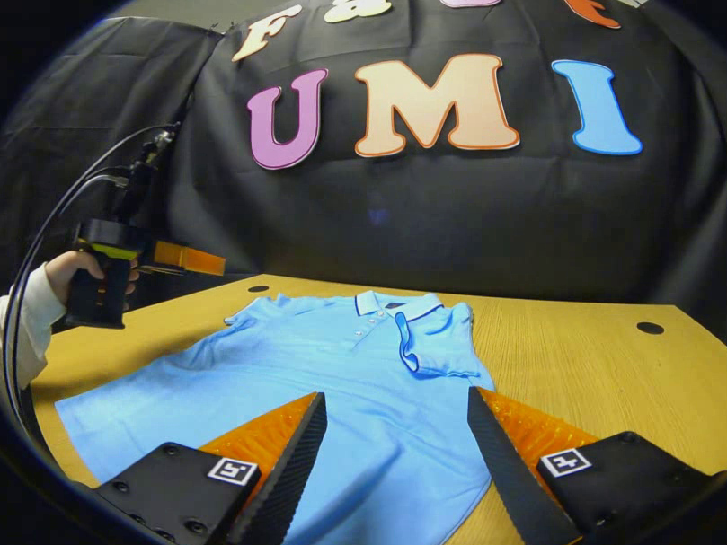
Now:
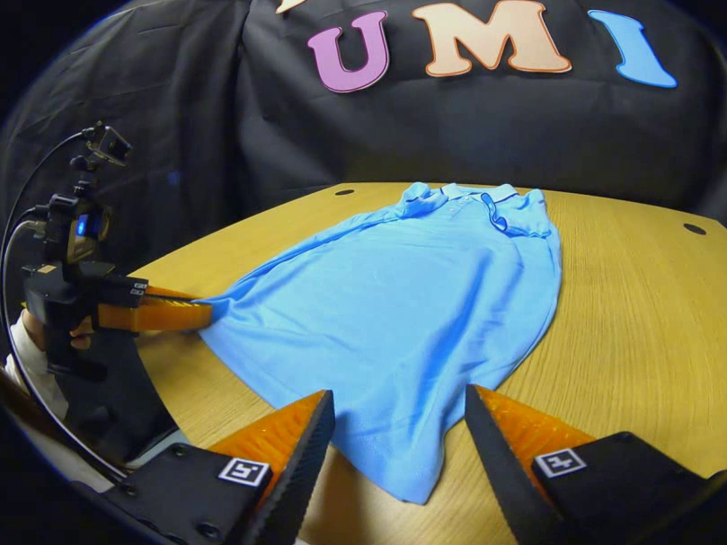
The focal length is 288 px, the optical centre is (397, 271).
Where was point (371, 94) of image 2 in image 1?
[297, 174]
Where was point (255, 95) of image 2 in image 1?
[191, 157]
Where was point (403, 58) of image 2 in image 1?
[334, 131]
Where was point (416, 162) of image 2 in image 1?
[337, 259]
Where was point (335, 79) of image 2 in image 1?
[264, 152]
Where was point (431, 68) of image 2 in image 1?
[361, 146]
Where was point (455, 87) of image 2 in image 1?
[385, 170]
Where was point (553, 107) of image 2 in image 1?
[495, 194]
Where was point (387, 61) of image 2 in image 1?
[317, 134]
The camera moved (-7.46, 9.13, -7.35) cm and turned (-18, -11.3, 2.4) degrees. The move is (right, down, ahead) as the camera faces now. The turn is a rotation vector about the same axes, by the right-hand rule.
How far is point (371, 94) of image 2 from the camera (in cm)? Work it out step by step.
In image 1: (297, 174)
Lens distortion: too large to triangulate
Depth by eye: about 65.1 cm
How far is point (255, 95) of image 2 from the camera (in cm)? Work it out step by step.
In image 1: (191, 157)
Lens distortion: too large to triangulate
Depth by eye: about 76.7 cm
